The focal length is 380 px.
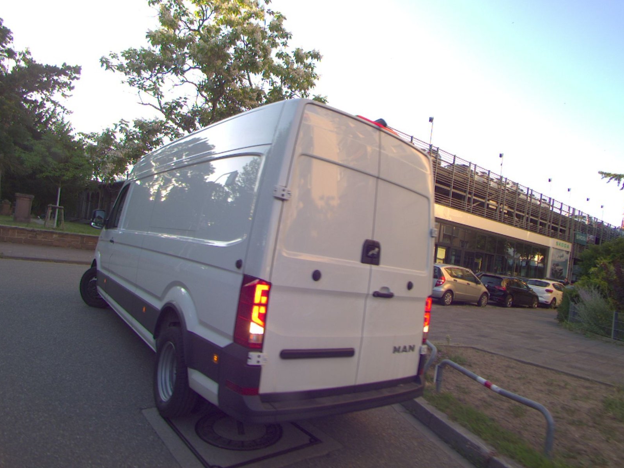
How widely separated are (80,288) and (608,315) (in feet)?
41.2

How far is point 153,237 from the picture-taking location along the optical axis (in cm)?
412

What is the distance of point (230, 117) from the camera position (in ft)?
11.1

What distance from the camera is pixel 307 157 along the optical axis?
2.63m

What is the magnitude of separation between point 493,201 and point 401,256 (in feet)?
114

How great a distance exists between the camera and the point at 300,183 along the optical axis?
8.54ft

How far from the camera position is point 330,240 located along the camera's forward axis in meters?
2.71

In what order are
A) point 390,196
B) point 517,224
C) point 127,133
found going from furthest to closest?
1. point 517,224
2. point 127,133
3. point 390,196

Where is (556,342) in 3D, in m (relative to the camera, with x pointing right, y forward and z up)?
(5.54, 8.49, -2.36)

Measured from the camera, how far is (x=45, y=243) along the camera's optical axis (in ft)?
50.4

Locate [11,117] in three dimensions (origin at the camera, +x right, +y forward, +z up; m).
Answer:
(-24.56, 32.51, 9.17)

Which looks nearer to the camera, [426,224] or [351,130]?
[351,130]

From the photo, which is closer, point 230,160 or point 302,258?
point 302,258

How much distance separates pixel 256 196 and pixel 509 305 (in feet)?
59.6

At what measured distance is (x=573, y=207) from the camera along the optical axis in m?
44.0

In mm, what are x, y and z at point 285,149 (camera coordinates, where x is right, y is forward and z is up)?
(-172, 2557, 533)

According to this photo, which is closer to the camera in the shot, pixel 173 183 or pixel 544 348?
pixel 173 183

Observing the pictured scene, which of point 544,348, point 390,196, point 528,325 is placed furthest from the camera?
point 528,325

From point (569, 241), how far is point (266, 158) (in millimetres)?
54736

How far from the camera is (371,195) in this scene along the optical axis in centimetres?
293

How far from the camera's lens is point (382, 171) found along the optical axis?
118 inches

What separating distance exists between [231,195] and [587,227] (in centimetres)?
5616

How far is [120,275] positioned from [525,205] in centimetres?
4038
